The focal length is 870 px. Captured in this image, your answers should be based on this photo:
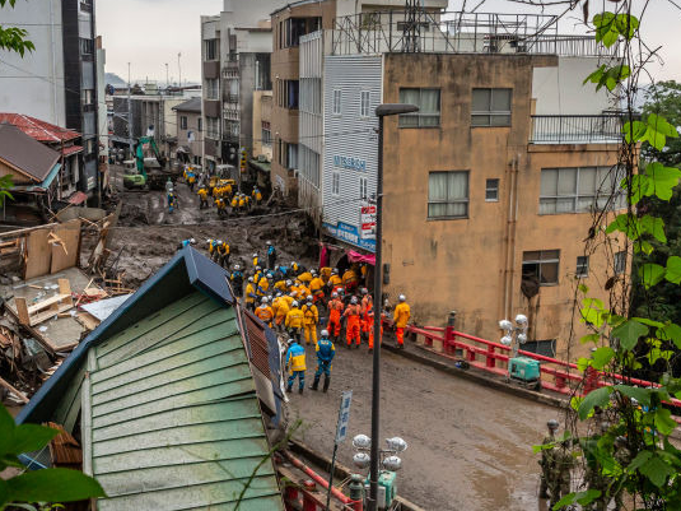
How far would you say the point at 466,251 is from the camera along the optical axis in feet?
93.0

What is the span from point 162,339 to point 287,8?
30.1 m

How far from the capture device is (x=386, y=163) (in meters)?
26.8

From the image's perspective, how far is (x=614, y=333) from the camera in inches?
133

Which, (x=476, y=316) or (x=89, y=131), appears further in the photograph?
(x=89, y=131)

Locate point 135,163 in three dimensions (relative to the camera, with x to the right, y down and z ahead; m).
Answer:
(-15.96, -7.13, 67.43)

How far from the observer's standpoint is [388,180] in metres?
27.0

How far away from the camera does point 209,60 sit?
64.4 metres

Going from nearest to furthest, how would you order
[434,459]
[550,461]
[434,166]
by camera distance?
1. [550,461]
2. [434,459]
3. [434,166]

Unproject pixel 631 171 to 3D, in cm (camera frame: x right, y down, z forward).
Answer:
(103, -30, 318)

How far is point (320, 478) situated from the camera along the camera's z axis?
44.4ft

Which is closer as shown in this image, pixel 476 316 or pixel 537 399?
pixel 537 399

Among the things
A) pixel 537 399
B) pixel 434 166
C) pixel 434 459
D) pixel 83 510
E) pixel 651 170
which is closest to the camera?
pixel 651 170

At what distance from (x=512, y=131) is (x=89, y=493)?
27.5 meters

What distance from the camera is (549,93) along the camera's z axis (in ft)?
104

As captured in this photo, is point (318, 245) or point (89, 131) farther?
point (89, 131)

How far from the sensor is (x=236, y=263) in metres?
29.2

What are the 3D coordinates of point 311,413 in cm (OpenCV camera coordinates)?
(-62, 329, 1816)

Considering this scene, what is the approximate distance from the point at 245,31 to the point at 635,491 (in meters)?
55.0

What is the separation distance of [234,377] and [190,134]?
2666 inches

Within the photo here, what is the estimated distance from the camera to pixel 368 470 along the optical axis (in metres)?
14.4

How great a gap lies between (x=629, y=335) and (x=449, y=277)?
25.2 m

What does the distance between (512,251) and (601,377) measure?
82.8 ft
